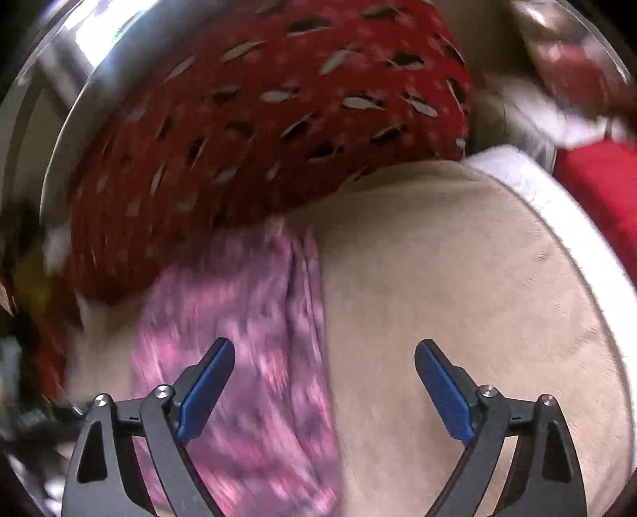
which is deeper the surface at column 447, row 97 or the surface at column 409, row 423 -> The surface at column 447, row 97.
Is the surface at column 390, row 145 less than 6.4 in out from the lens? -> Nope.
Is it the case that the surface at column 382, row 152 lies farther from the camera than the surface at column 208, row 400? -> Yep.
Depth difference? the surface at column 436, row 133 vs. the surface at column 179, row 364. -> 3.3 in.
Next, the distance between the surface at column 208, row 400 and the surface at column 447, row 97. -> 14.3 in.
